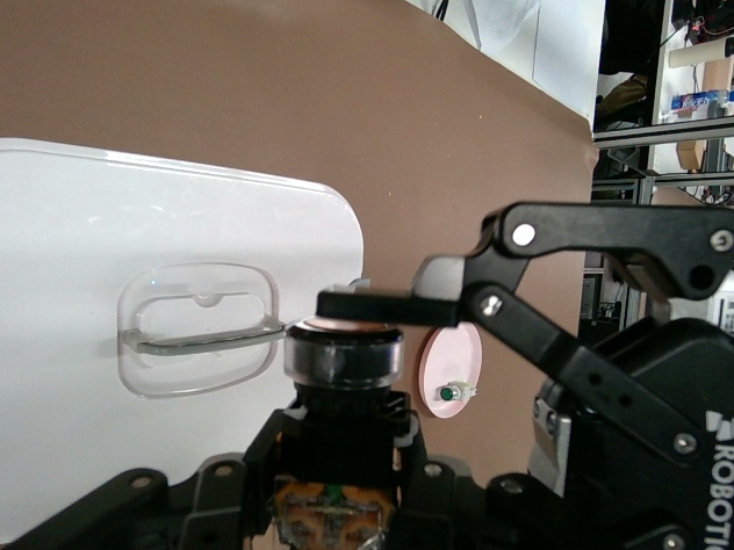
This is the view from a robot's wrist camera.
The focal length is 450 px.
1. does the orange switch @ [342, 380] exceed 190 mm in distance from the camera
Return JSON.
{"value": false}
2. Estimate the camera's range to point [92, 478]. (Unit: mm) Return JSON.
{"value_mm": 286}
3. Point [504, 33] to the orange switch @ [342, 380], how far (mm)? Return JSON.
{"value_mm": 899}
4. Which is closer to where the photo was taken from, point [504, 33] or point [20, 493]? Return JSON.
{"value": "point [20, 493]"}
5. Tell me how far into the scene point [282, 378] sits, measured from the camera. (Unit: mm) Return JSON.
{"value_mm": 387}
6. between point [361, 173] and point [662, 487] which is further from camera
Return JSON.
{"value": "point [361, 173]"}
